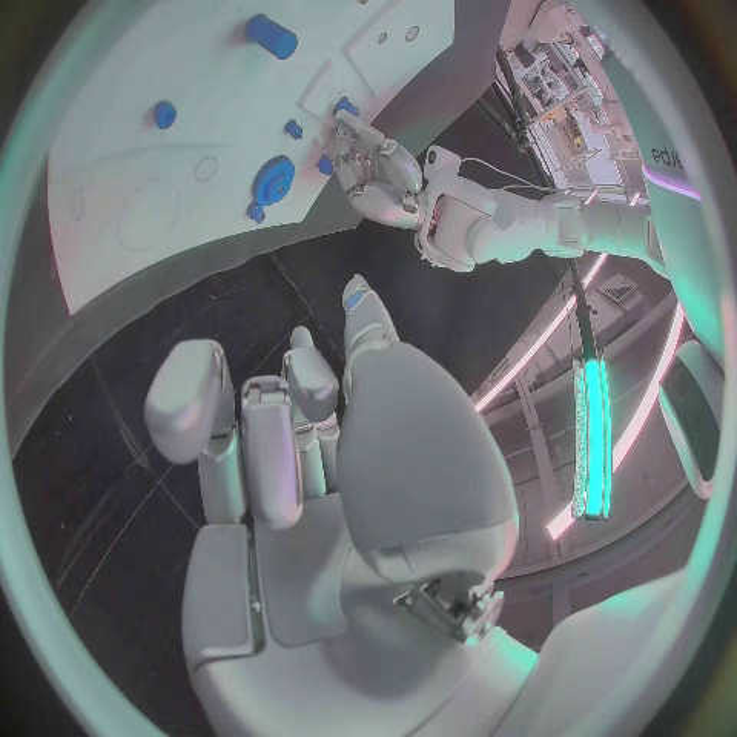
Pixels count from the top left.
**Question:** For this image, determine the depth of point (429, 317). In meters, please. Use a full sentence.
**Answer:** The distance from the camera to point (429, 317) is 1.097 m.

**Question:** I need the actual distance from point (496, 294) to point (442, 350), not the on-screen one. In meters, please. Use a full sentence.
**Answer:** The segment joining point (496, 294) and point (442, 350) has a length of 0.448 m.

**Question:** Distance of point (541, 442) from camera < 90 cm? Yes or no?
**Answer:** No

